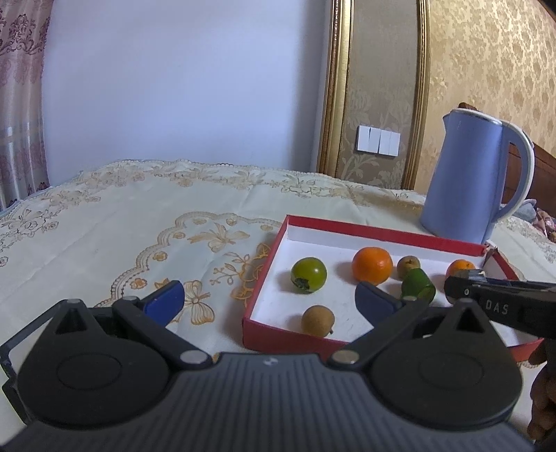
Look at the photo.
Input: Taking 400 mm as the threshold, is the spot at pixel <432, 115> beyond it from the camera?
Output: Yes.
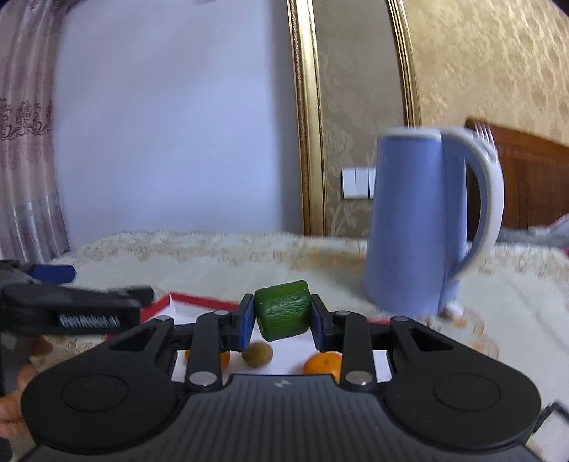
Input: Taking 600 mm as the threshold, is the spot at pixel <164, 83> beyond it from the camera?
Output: Yes.
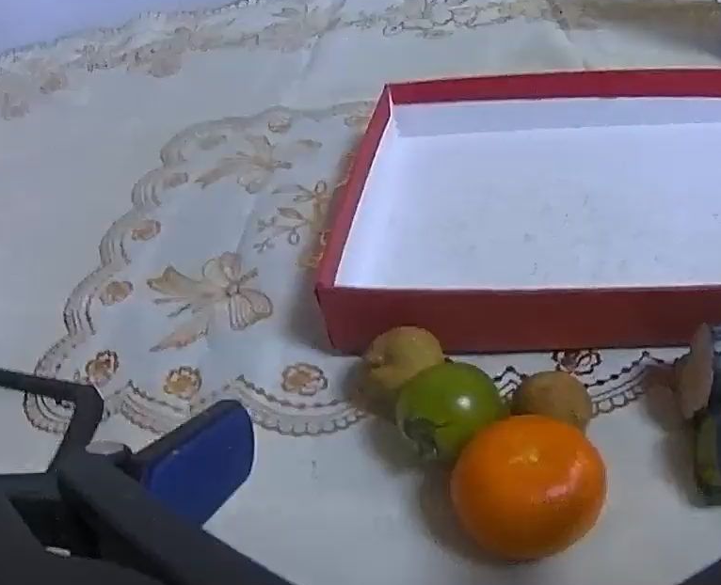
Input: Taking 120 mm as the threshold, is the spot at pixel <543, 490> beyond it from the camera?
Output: Yes.
